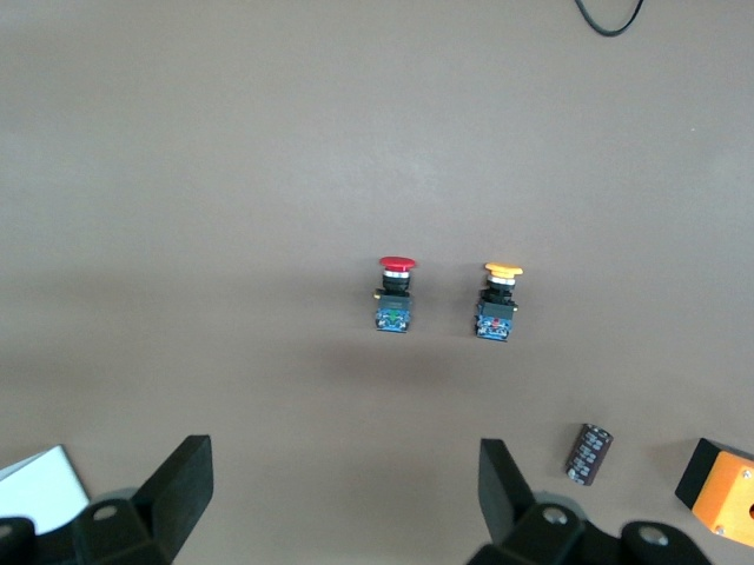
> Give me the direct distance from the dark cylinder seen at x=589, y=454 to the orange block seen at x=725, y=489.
I'd say 0.131 meters.
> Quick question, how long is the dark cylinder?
It's about 0.065 meters long.
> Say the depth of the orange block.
0.465 meters.
